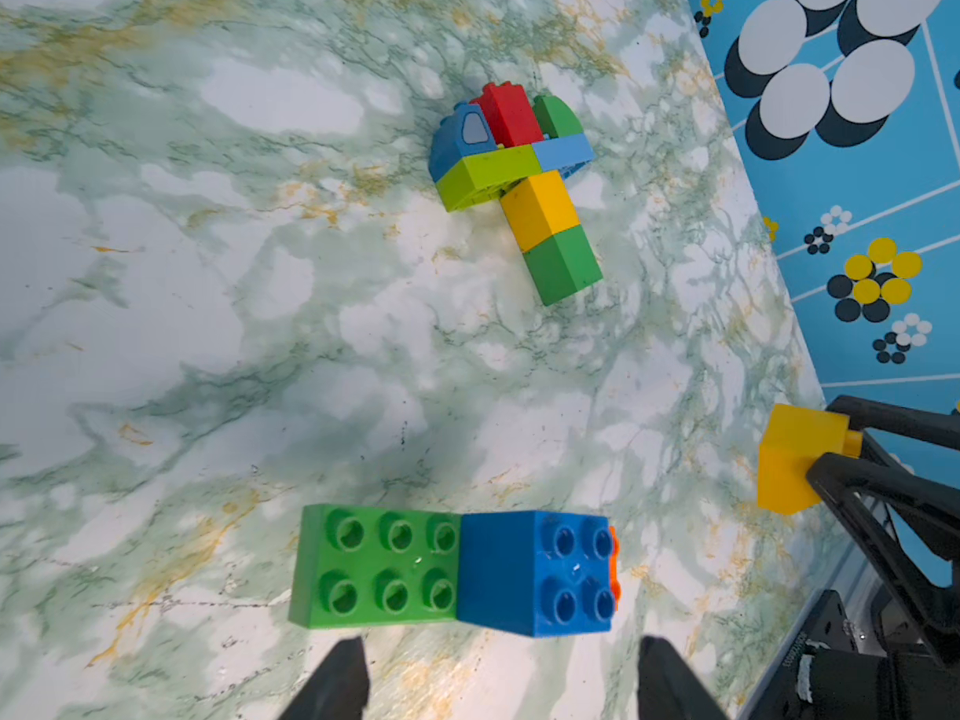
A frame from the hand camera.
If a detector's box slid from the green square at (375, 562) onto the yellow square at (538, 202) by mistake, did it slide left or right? right
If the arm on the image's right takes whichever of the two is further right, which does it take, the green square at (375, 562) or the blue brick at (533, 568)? the blue brick
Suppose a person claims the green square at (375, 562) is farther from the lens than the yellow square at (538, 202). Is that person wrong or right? wrong
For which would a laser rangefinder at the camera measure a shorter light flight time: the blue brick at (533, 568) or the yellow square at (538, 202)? the blue brick
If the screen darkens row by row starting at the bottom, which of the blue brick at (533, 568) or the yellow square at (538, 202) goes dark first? the blue brick
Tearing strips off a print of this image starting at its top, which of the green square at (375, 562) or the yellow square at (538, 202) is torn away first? the yellow square
